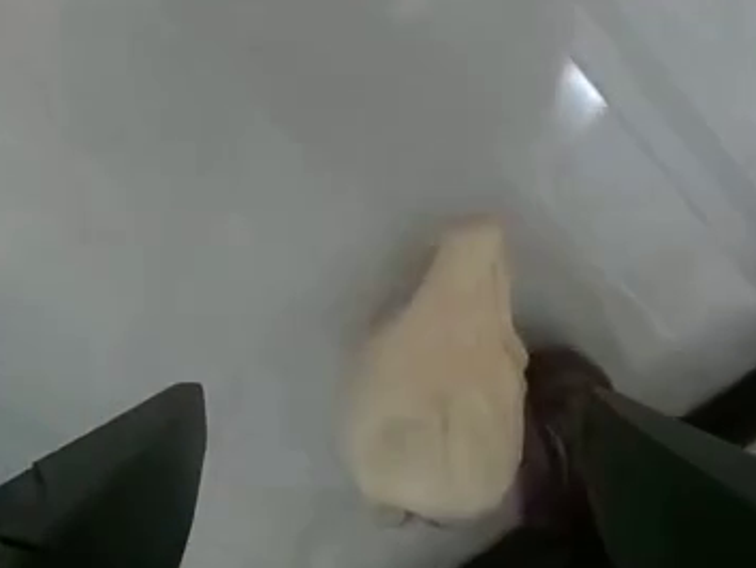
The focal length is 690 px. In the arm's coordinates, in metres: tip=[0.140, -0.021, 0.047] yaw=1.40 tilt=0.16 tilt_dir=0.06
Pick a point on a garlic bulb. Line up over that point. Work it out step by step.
Garlic bulb: at (443, 379)
Spot straight below the gripper: (375, 247)
Error right in the picture ≈ 0.014 m
Error up in the picture ≈ -0.022 m
Picture right, in the arm's axes = (cos(yaw), sin(yaw)) = (cos(1.40), sin(1.40)) = (0.170, 0.985)
Picture up, in the arm's axes = (-sin(yaw), cos(yaw)) = (-0.985, 0.170)
Move = error right × picture right + error up × picture up = 0.014 × (0.170, 0.985) + (-0.022) × (-0.985, 0.170) = (0.024, 0.010) m
Target = tip + move = (0.140, -0.021) + (0.024, 0.010) = (0.164, -0.011) m
Length of the move = √(0.024² + 0.010²) = 0.026 m
Lined up before the move (within 0.02 m)? 0.026 ≥ 0.02, so no
